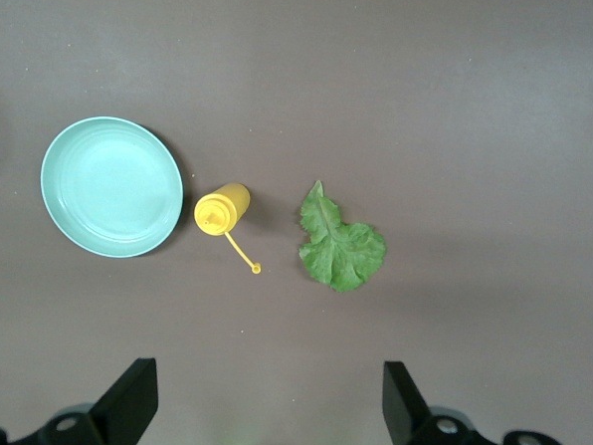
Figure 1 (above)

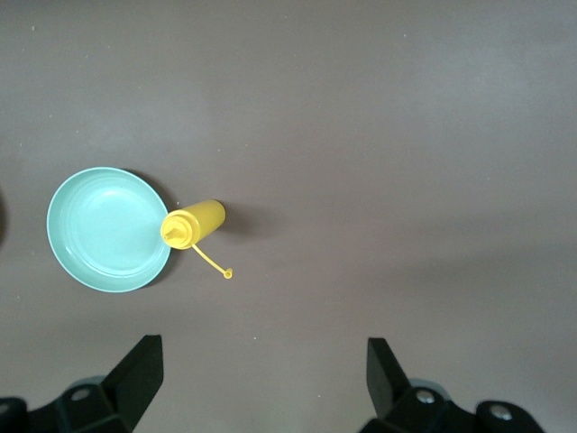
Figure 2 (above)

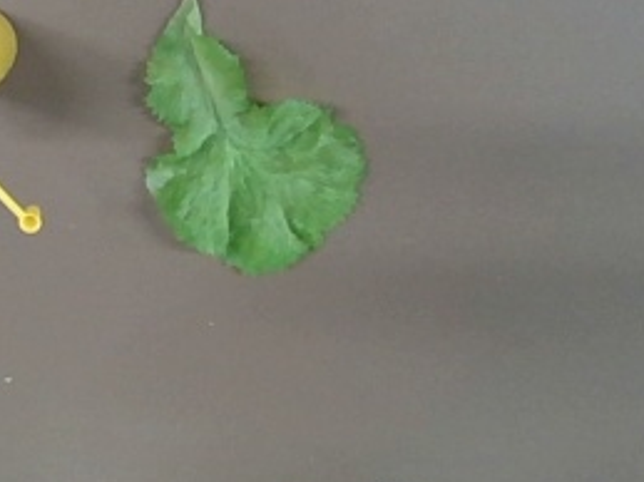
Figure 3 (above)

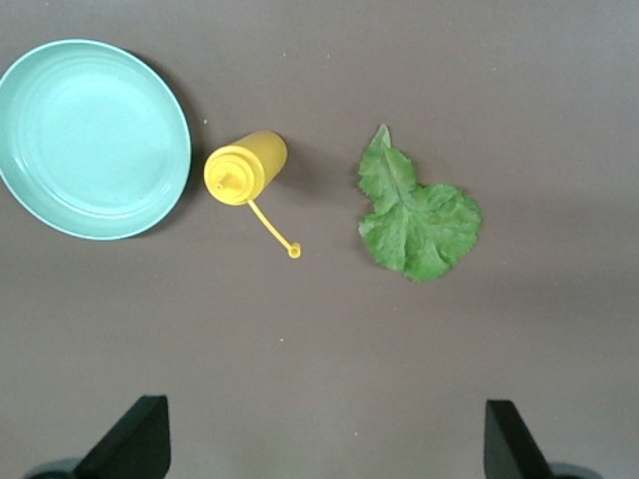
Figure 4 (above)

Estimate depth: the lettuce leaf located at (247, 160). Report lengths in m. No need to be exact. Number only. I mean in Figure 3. 0.56
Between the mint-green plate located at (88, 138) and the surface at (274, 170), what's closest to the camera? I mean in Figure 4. surface at (274, 170)
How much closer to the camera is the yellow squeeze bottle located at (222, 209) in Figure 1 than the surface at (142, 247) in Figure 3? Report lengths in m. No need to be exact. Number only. 0.16
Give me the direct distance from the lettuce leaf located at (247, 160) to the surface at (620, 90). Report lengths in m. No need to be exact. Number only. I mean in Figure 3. 0.22
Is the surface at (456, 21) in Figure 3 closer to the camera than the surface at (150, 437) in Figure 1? Yep.
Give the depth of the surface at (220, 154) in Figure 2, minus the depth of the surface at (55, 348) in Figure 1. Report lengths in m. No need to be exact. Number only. -0.09
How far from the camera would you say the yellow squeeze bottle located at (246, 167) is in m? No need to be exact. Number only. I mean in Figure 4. 0.41
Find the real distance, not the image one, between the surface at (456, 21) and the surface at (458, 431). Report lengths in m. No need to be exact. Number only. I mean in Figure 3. 0.27
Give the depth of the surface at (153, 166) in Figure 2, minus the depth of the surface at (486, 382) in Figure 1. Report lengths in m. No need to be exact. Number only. -0.09
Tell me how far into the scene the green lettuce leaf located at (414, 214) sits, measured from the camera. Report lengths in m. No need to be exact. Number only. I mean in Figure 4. 0.55
